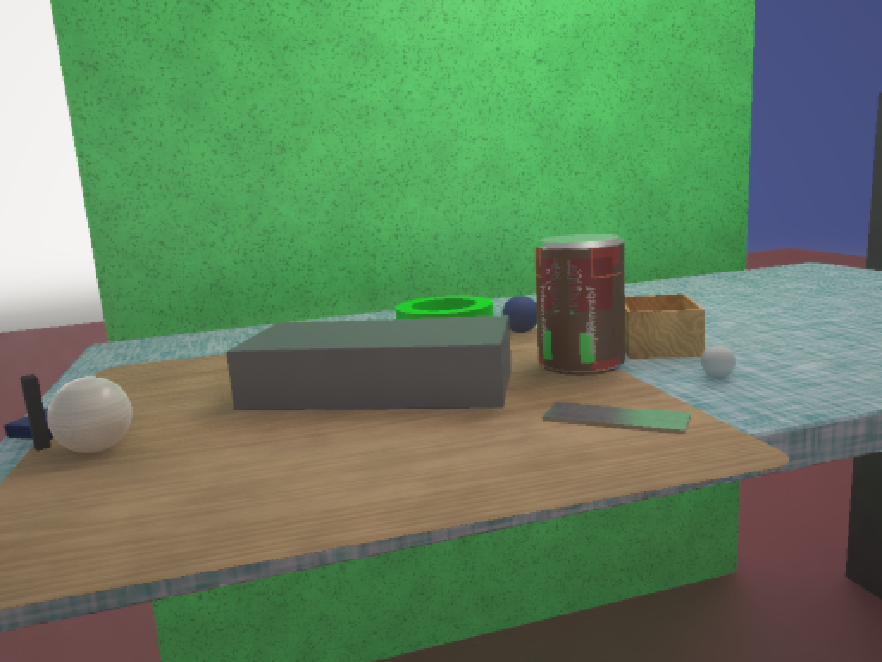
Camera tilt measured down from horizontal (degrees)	12°
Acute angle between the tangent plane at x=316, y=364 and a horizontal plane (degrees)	90°
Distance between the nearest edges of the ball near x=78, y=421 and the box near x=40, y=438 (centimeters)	1.3 centimeters
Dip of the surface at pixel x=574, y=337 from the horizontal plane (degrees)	90°
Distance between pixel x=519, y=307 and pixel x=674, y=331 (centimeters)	16.9 centimeters
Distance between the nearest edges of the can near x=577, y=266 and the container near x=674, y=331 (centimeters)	0.9 centimeters
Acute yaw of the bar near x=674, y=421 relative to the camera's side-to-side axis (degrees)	25°
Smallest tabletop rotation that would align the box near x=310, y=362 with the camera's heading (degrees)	81°
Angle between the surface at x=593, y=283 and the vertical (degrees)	0°
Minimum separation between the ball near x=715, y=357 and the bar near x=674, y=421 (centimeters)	8.8 centimeters
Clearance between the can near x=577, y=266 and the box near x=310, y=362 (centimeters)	2.5 centimeters
